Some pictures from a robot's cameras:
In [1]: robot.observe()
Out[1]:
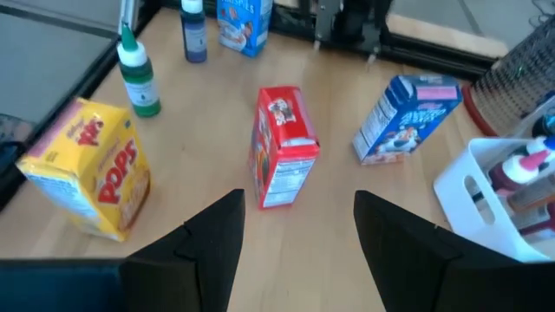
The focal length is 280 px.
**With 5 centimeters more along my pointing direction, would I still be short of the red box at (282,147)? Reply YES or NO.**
YES

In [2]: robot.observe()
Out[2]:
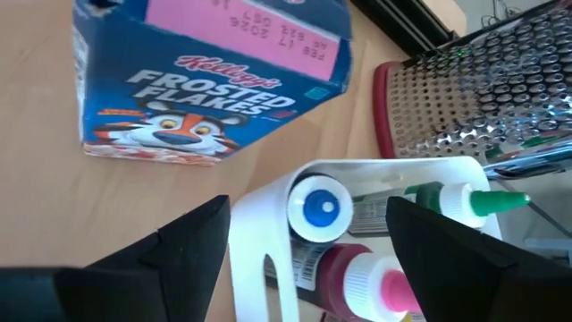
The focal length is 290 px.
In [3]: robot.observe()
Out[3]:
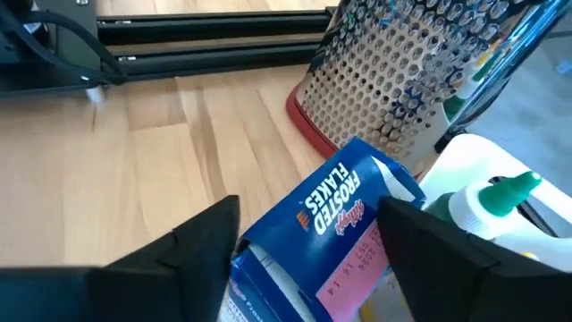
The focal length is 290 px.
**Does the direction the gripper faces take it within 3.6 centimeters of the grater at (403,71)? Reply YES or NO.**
NO

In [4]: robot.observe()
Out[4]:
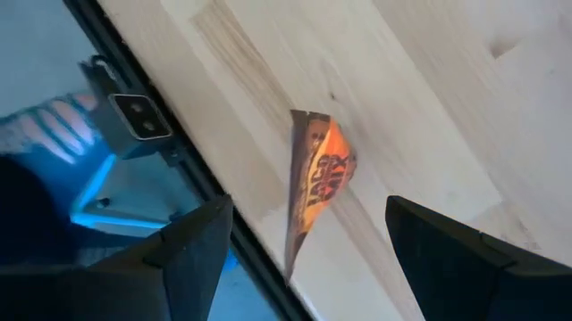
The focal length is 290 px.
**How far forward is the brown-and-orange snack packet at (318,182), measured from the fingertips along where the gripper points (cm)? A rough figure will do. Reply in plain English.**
The along-axis distance from the fingertips to the brown-and-orange snack packet at (318,182) works out to 6 centimeters.

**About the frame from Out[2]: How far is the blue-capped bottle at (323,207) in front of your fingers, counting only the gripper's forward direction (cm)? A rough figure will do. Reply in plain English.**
The remaining forward travel before the fingers are even with the blue-capped bottle at (323,207) is 2 centimeters.

